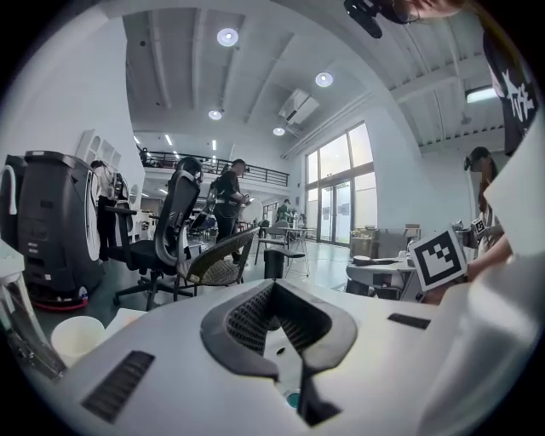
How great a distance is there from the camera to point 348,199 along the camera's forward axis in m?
3.971

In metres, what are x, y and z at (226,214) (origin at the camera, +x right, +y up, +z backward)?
(-0.585, 0.033, -1.654)

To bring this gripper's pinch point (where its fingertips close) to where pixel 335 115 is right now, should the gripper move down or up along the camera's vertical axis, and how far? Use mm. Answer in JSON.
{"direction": "up", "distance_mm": 3582}

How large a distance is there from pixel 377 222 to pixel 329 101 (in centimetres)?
453.7

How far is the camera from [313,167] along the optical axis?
5.491 m

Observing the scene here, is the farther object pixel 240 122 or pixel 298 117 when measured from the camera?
pixel 240 122

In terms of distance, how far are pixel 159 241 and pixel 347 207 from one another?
4721mm

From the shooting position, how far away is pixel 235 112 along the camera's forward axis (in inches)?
189.88

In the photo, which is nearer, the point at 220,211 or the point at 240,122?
the point at 220,211

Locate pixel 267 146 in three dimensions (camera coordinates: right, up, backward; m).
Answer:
(-0.164, 3.554, -5.995)

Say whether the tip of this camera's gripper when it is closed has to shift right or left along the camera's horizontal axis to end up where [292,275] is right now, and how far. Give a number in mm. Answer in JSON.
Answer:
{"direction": "right", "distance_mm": 281}

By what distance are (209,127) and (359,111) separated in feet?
19.519

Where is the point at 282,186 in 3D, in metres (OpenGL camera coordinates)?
(0.566, 1.554, -6.404)

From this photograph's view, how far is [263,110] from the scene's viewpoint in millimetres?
4617

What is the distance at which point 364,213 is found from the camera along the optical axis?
3390mm

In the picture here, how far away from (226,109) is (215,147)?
1.845 meters

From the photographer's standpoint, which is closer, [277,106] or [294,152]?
[277,106]

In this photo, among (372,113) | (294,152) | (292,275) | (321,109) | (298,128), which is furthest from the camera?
(294,152)

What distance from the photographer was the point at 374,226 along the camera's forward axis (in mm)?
2746

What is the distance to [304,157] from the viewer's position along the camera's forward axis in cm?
578.9

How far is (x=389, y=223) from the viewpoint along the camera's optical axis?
2429mm

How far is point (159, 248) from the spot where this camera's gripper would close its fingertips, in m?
0.845

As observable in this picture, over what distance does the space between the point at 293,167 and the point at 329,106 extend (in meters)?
3.277

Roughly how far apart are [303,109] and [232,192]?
4570 millimetres

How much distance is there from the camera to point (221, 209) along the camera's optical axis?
164.8 centimetres

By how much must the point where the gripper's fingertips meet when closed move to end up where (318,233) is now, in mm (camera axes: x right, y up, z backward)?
(1911, -648, -4954)

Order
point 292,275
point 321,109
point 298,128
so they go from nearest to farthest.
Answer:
point 292,275
point 321,109
point 298,128
